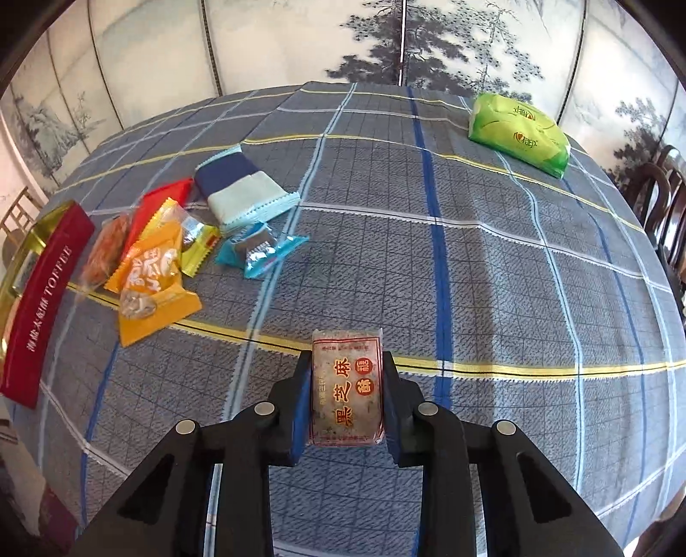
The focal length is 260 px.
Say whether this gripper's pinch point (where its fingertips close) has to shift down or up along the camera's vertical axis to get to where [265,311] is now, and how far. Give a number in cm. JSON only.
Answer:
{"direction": "up", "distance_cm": 2.5}

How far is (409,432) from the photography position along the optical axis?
70 millimetres

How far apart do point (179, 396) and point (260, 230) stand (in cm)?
10.7

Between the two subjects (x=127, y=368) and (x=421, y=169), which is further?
(x=421, y=169)

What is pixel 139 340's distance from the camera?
0.136 metres

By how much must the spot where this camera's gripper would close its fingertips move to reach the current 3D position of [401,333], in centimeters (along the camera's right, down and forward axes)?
(3.0, -1.4, 0.9)

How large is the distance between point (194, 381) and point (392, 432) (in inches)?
4.36

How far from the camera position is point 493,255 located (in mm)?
163

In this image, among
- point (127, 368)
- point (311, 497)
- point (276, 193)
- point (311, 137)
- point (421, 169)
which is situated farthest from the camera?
point (311, 137)

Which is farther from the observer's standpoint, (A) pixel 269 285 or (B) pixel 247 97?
(B) pixel 247 97

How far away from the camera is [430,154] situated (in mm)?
233

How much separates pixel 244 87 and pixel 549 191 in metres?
0.740

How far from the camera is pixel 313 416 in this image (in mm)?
98

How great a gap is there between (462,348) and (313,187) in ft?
0.538

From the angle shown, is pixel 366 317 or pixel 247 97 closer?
pixel 366 317

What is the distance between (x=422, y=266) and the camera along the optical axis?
6.35 inches

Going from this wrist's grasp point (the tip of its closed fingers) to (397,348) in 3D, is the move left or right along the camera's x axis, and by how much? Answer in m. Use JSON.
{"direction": "right", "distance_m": 0.027}

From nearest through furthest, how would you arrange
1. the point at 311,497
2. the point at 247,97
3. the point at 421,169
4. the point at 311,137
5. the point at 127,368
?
1. the point at 311,497
2. the point at 127,368
3. the point at 421,169
4. the point at 311,137
5. the point at 247,97

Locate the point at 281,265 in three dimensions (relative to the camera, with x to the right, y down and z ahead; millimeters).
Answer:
(-39, -16, 164)

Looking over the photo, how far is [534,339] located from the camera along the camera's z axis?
12.9cm

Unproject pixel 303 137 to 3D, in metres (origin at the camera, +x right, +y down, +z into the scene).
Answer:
(-0.044, -0.171, 0.257)

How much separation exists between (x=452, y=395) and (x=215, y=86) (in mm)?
854

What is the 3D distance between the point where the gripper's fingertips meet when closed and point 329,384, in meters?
0.027

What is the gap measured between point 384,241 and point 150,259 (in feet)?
0.499

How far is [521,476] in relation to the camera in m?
0.043

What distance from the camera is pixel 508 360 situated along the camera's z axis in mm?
124

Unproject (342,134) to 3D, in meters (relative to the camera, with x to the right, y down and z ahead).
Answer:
(-0.001, -0.174, 0.258)
